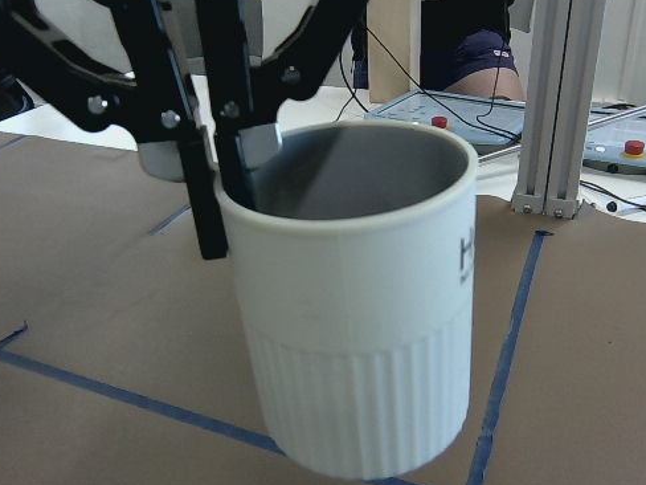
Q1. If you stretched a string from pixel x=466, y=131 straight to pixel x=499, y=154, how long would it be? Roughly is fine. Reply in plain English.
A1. Just about 103 millimetres.

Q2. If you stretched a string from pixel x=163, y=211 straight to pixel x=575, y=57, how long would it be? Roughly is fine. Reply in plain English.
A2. Just about 476 millimetres.

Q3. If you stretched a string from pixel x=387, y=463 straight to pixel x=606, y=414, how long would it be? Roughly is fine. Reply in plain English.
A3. Just about 260 millimetres.

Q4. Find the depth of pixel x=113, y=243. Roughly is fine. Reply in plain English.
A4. I'd estimate 669 millimetres.

